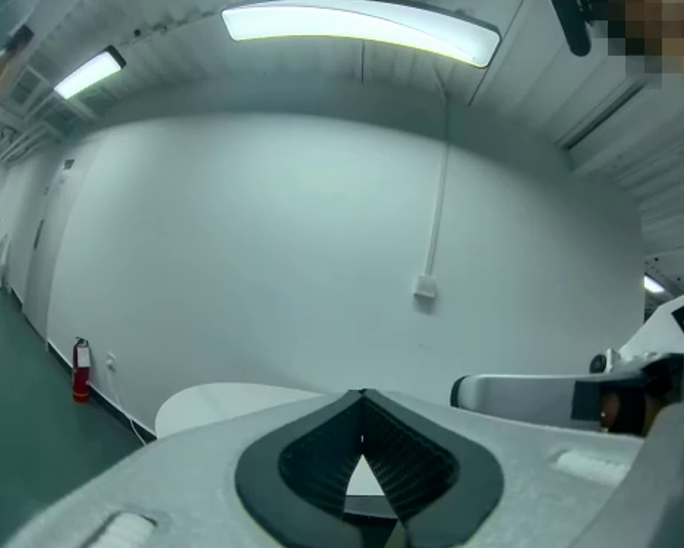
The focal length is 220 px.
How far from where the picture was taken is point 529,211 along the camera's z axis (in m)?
1.023

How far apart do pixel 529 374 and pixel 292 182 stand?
165.2cm

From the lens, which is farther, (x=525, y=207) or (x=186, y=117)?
(x=186, y=117)

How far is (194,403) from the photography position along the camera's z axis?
0.594 metres

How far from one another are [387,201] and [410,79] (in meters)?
0.938

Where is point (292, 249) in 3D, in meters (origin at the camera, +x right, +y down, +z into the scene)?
(-0.241, -0.117, 1.067)

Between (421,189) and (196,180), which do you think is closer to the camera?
(421,189)

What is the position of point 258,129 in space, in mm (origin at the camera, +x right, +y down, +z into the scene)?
(-528, -887, 1215)

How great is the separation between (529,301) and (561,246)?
461mm

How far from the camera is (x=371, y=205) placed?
3.534 ft

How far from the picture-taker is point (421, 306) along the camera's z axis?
38.62 inches

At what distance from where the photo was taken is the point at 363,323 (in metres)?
0.987

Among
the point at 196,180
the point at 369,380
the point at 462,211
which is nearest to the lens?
the point at 369,380

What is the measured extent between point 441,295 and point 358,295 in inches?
15.78

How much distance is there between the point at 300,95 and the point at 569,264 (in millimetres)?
2017

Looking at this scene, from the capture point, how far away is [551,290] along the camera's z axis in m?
0.941

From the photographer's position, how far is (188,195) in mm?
1177

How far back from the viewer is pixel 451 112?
1160 millimetres

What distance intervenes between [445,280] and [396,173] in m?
0.618

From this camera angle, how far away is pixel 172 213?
1168 millimetres

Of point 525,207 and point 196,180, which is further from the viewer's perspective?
point 196,180

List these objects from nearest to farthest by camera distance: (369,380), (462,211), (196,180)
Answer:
(369,380) → (462,211) → (196,180)

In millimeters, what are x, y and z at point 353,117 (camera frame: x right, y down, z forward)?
(51, -938, 1182)
